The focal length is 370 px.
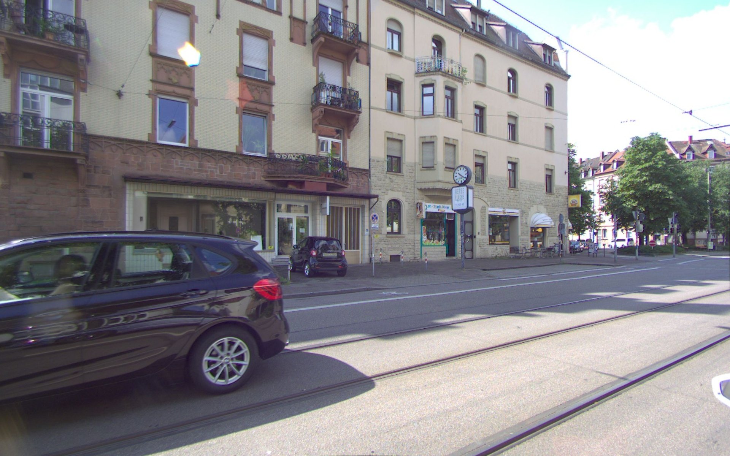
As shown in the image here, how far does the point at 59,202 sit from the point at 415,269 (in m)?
14.0

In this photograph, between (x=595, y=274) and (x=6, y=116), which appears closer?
(x=6, y=116)

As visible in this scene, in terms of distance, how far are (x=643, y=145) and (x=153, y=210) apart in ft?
163

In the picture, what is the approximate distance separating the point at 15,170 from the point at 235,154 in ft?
24.6

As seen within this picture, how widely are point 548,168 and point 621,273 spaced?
57.8 feet

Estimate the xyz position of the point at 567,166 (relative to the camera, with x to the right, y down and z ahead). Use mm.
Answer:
(21145, -6583, 39743)

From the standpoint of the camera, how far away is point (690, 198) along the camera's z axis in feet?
147

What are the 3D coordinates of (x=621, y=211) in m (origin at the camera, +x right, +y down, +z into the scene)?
(29.85, -2.25, 44.07)

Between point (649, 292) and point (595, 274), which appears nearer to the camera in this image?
point (649, 292)

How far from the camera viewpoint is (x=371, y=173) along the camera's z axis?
69.8 ft

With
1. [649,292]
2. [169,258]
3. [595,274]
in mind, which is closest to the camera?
[169,258]

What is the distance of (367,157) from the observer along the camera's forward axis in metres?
21.1

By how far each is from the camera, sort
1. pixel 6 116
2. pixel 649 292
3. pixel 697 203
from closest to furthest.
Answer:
pixel 649 292, pixel 6 116, pixel 697 203

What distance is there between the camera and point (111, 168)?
14373 millimetres

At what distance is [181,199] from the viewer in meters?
18.7

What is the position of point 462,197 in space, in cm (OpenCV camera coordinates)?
(478, -161, 1891)

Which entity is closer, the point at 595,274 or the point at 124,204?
the point at 124,204

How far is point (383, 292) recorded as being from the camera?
1080 centimetres

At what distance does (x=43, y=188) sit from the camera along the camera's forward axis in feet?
43.5

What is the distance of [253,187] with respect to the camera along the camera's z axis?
1741 centimetres

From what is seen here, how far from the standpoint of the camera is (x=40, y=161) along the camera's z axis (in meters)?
13.2

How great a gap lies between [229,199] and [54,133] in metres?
8.53

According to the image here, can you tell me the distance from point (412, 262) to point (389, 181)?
4.90m
